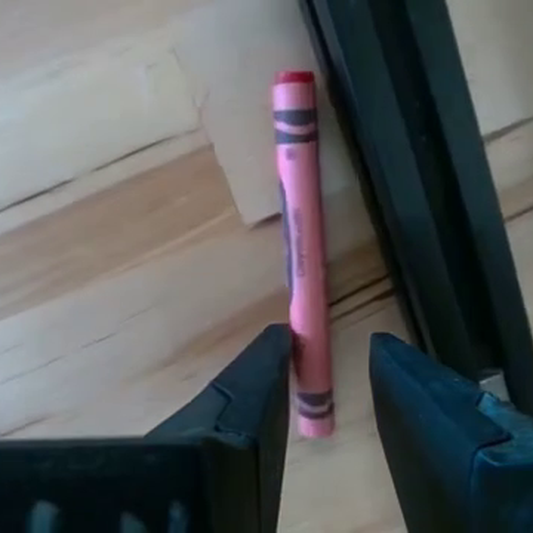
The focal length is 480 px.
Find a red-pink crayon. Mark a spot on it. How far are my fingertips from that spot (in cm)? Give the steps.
Where the fingertips would meet: pixel (340, 348), depth: about 10.9 cm
Red-pink crayon: pixel (293, 89), depth: about 9.4 cm
Forward = object depth - fingertip depth = 9.4 - 10.9 = -1.5 cm
Right of the fingertips: about -1.0 cm
Down from the fingertips: about -5.3 cm
Total distance = sqrt(forward^2 + right^2 + down^2) = sqrt((-1.5)^2 + (-1.0)^2 + (-5.3)^2) = 5.6 cm
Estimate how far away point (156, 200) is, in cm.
10.1
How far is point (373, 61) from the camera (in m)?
0.088
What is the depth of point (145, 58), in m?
0.094
